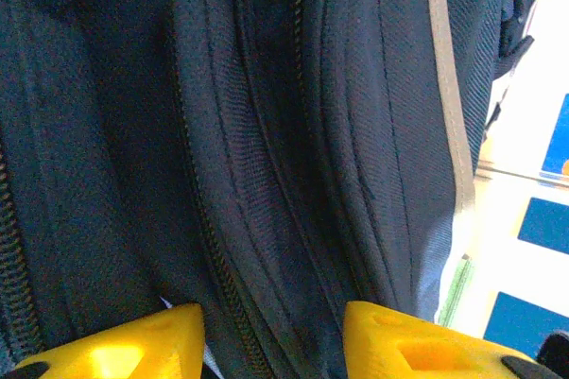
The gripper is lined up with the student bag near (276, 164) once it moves 1 mm right and 38 mm up.
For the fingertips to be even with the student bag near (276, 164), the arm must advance 12 mm.
